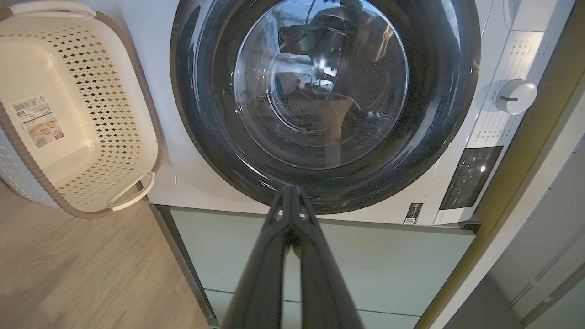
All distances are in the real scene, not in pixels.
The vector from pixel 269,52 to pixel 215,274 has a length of 0.72 m.
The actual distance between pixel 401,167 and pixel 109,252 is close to 0.67 m.
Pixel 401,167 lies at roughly 0.40 m from the camera.
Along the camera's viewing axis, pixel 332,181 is 0.45 m out.
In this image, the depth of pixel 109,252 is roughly 0.52 m.
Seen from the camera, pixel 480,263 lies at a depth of 0.49 m.
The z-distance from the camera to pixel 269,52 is 0.38 m.
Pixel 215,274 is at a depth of 0.75 m.
